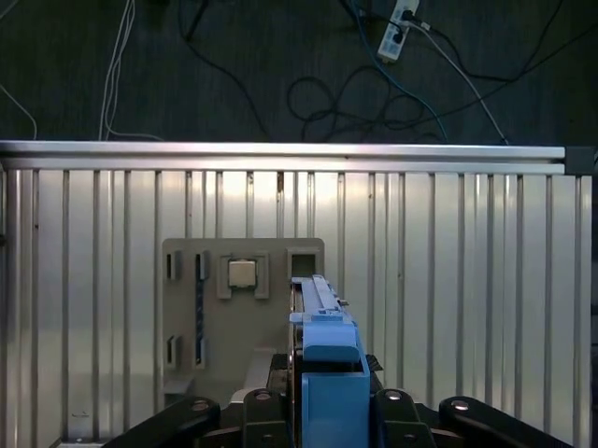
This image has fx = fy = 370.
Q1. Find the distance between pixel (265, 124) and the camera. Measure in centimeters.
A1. 132.7 centimeters

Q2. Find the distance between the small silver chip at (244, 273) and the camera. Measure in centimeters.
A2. 46.3 centimeters

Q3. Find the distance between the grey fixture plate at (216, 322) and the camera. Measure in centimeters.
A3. 47.4 centimeters

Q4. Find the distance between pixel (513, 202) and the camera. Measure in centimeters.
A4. 49.1 centimeters

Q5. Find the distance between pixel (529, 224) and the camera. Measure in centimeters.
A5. 49.2 centimeters

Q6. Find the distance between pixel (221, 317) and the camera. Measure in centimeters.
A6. 47.4 centimeters

